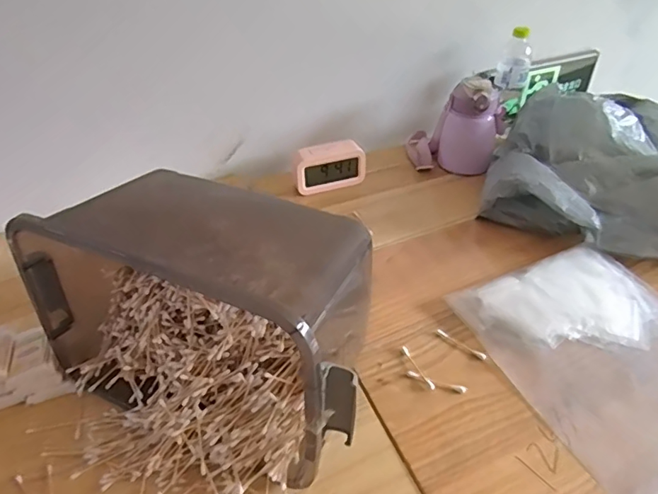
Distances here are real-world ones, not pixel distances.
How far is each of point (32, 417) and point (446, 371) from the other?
1.689 feet

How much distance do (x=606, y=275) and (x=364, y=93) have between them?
603 millimetres

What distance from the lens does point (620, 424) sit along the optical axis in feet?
1.897

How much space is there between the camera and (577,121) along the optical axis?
2.793ft

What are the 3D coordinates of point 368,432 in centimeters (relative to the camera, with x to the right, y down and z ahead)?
(4.6, 21.5, 57.2)

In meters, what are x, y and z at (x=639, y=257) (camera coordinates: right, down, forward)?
(0.482, 0.016, 0.766)

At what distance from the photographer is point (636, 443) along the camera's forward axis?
1.835 feet

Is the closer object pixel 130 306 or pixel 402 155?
pixel 130 306

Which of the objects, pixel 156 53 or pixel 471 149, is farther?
pixel 471 149

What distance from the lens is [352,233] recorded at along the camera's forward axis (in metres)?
0.544

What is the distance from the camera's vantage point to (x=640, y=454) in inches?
21.60

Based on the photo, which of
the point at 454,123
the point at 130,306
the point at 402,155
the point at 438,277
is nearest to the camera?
the point at 130,306

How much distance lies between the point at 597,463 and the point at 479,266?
0.343 metres

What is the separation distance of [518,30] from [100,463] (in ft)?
3.346

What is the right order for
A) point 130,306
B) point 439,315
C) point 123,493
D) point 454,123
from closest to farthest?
point 123,493 < point 130,306 < point 439,315 < point 454,123

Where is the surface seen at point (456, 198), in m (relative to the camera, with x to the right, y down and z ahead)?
(0.241, -0.092, 0.934)

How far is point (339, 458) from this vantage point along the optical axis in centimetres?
54.9

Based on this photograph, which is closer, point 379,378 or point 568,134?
point 379,378

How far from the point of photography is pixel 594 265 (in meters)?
0.744

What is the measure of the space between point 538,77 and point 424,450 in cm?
97.7

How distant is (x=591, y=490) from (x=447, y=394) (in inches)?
6.81

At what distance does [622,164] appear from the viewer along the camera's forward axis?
82.5 centimetres

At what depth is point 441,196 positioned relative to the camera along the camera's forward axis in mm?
946
